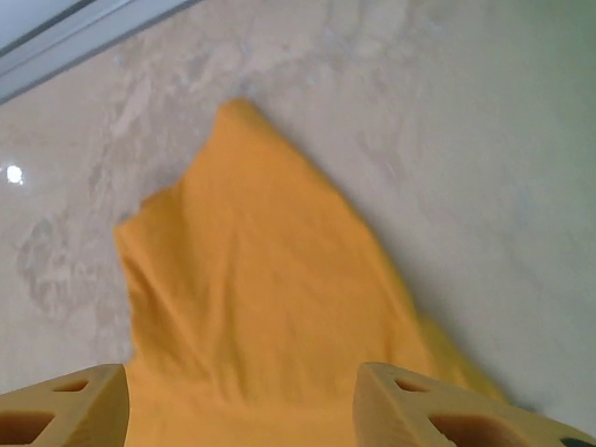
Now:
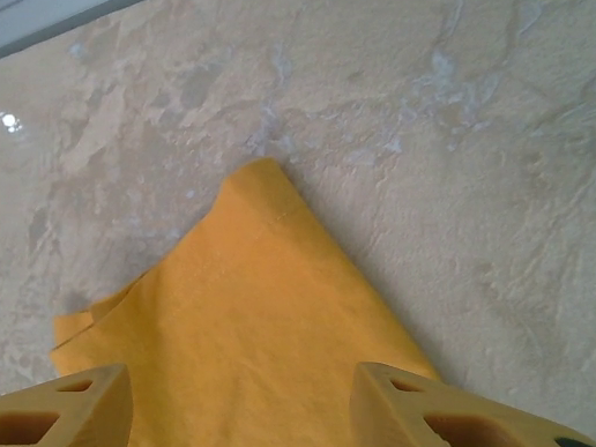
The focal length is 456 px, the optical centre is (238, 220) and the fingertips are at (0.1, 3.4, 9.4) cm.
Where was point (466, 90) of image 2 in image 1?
[343, 46]
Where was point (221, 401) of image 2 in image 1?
[227, 252]
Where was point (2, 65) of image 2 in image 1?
[65, 75]
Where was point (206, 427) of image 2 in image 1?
[218, 270]
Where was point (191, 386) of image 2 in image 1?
[206, 247]
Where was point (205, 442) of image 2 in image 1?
[219, 280]
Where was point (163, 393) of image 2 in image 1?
[189, 253]
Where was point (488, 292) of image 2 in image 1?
[365, 148]
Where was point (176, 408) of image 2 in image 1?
[198, 262]
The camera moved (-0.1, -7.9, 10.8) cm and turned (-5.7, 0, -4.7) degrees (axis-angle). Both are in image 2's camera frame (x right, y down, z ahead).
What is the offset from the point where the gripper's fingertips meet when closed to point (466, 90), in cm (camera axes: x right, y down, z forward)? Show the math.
In image 1: (343, 46)
Lens distortion: small
Without the rotation = (343, 46) rotated by (5.7, 0, 4.7) degrees = (364, 2)
Parallax in x = 364 - 466 = -102 px
Pixels from centre = 364 - 238 = 126 px
Depth = (focal length * move right - pixels from centre * move ahead) / parallax = (456 * (-0.1) - 126 * 10.8) / (-102) = (-45.6 - 1360.8) / (-102) = -1406.4 / (-102) = 13.8 cm
Right of the camera = (x - centre x) * depth / focal length = (466 - 238) * 13.8 / 456 = 6.9 cm
Down from the camera = (y - centre y) * depth / focal length = (90 - 220) * 13.8 / 456 = -3.9 cm
From the fingertips = (right, down, depth) - fingertips = (6.9, -3.9, 13.8) - (0.1, 3.4, 9.4) = (6.8, -7.3, 4.4) cm
Would the fingertips close on that exact spot? no
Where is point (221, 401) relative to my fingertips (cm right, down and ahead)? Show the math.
In image 1: (227, 252)
Lens distortion: small
Without the rotation = (227, 252) rotated by (5.7, 0, 4.7) degrees = (226, 206)
Parallax in y = 206 - 401 = -195 px
Pixels from centre = 206 - 220 = -14 px
Depth = (focal length * move down - pixels from centre * move ahead) / parallax = (456 * (-7.9) - (-14) * 10.8) / (-195) = (-3602.4 - (-151.2)) / (-195) = -3451.2 / (-195) = 17.7 cm
Right of the camera = (x - centre x) * depth / focal length = (221 - 238) * 17.7 / 456 = -0.7 cm
Down from the camera = (y - centre y) * depth / focal length = (401 - 220) * 17.7 / 456 = 7.0 cm
From the fingertips = (right, down, depth) - fingertips = (-0.7, 7.0, 17.7) - (0.1, 3.4, 9.4) = (-0.8, 3.6, 8.3) cm
Would the fingertips close on that exact spot? no
